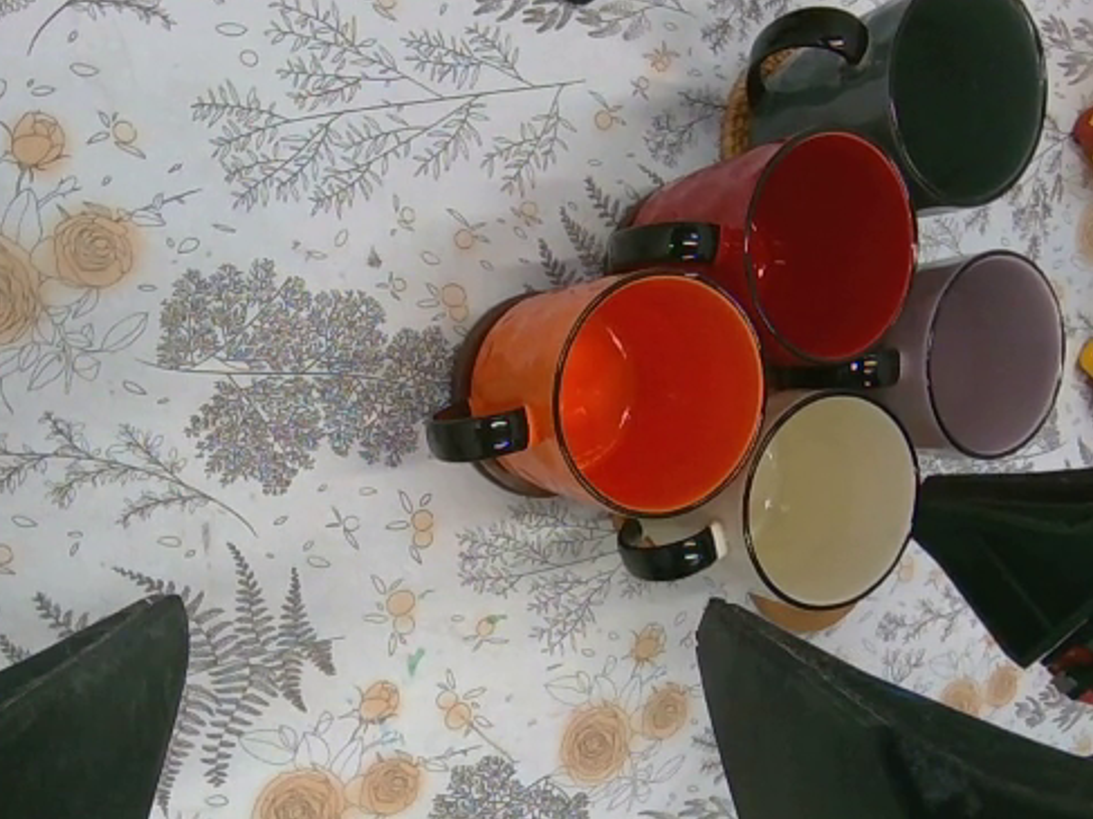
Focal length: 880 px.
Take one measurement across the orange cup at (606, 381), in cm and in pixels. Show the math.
True size ≈ 10.9 cm
Edge pixels: (480, 348), (758, 421)
Apparent size = √((758 − 480)² + (421 − 348)²) = 287 px
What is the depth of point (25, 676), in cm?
10.4
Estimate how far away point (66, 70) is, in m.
0.305
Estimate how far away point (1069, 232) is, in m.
0.522
